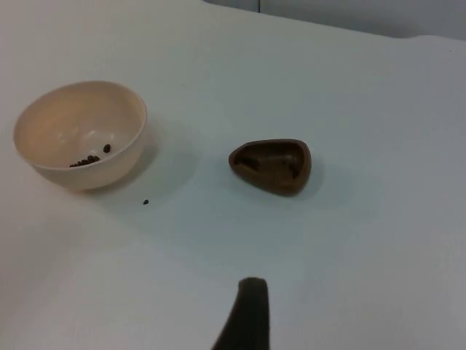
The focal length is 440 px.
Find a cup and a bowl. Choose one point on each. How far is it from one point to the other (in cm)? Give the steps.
Cup: at (271, 165), depth: about 52.3 cm
Bowl: at (81, 131), depth: about 55.9 cm
Gap in the image plane: about 23.9 cm
Depth gap = 55.9 - 52.3 = 3.6 cm
Total distance = sqrt(gap in the image plane^2 + depth gap^2) = sqrt(23.9^2 + 3.6^2) = 24.2 cm
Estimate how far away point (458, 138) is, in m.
0.549
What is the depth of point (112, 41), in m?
0.730
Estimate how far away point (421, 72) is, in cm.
64.0
